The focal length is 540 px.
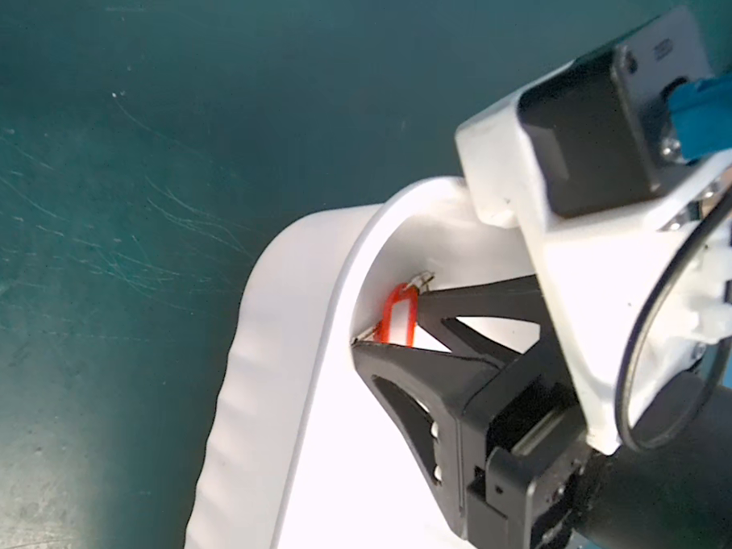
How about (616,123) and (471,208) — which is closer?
(616,123)

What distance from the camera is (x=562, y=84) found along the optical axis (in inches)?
5.33

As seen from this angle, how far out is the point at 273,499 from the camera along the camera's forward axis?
0.469ft

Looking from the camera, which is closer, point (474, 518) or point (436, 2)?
point (474, 518)

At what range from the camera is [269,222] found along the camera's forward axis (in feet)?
0.656

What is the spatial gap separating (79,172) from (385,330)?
0.138m

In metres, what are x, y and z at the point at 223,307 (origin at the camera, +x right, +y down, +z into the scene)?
(-0.053, 0.012, 0.191)

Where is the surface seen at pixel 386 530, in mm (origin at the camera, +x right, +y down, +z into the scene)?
(8, 119, 266)

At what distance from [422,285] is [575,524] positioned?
10.5 cm

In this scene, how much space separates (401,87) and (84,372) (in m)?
0.166

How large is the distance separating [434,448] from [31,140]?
156mm

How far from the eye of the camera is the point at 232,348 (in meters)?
0.187

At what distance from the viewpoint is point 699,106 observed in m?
0.132

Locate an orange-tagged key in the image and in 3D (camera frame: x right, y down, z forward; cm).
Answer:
(398,317), at (1.2, 1.8, 24.0)

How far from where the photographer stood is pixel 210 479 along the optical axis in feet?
0.578

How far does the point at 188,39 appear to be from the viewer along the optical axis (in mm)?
169

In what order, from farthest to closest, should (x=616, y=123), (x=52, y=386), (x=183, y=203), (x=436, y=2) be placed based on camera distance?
(x=436, y=2) > (x=183, y=203) > (x=52, y=386) > (x=616, y=123)

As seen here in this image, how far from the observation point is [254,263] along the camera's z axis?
198 millimetres
